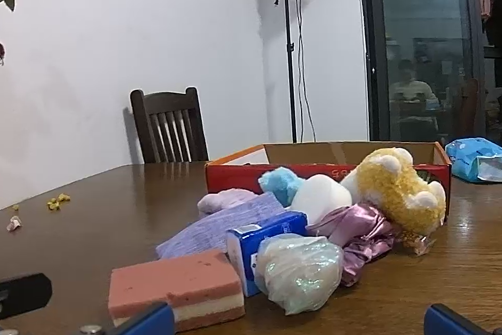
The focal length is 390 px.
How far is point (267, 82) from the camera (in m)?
2.147
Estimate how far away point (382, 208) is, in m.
0.383
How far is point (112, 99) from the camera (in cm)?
105.3
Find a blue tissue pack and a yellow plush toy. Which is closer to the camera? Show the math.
Blue tissue pack: pixel (243, 240), depth: about 30.0 cm
Yellow plush toy: pixel (387, 180), depth: about 37.4 cm
Comparison: 30.0 < 37.4
Closer to the camera: blue tissue pack
